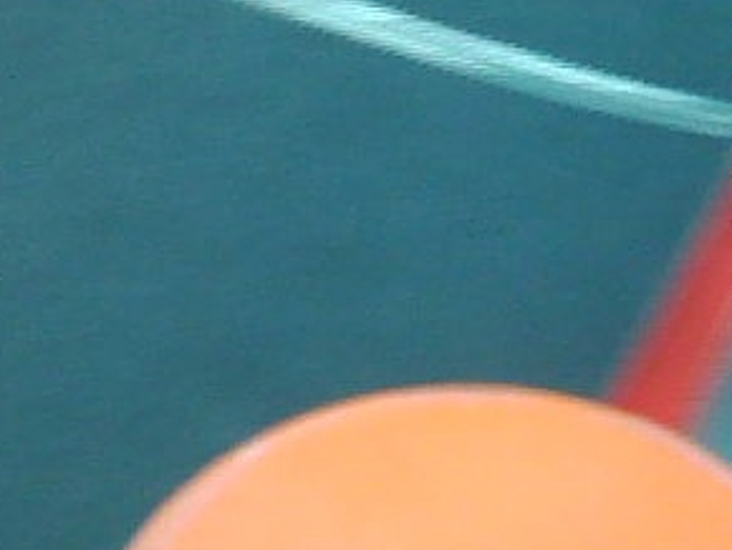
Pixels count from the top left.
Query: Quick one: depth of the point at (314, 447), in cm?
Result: 9.7 centimetres
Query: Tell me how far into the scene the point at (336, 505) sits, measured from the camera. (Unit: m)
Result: 0.092 metres
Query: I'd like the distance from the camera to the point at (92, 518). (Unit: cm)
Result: 42.7 centimetres
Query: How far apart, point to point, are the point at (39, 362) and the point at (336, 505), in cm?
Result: 41.0 centimetres
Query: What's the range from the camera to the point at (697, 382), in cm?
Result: 37.5 centimetres
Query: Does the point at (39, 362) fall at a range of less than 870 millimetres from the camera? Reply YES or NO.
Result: YES
